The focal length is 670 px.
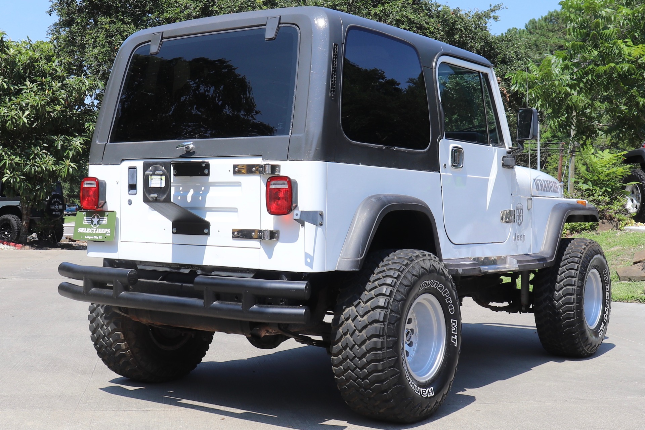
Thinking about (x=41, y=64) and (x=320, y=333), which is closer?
(x=320, y=333)

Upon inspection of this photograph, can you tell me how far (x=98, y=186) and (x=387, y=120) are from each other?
1956mm

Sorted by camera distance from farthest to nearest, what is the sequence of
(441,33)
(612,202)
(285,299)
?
(441,33)
(612,202)
(285,299)

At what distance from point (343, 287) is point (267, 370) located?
6.20ft

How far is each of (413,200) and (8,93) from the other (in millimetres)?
15191

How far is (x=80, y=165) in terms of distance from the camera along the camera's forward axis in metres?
17.0

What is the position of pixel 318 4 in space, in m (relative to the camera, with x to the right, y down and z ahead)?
(-0.13, -7.30, 23.27)

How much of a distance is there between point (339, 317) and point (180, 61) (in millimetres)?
2018

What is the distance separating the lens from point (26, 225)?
1792cm

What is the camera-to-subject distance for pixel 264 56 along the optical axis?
161 inches

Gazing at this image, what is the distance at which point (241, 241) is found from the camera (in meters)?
3.90

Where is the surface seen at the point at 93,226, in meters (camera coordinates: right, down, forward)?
(-1.51, 0.08, 4.42)

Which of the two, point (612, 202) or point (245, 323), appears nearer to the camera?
point (245, 323)

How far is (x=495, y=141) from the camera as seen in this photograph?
5422mm

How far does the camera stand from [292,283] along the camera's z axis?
3.60 meters

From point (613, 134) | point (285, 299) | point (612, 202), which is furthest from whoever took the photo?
point (612, 202)

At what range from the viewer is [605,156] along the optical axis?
15391 mm

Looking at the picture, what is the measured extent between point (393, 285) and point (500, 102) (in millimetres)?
2430

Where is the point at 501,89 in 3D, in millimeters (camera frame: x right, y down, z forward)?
(2831, -1985, 10570)

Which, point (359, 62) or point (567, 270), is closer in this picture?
point (359, 62)

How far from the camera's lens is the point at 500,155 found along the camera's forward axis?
5.41 m

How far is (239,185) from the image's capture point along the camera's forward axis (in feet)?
12.9

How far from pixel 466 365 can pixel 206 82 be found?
330 centimetres
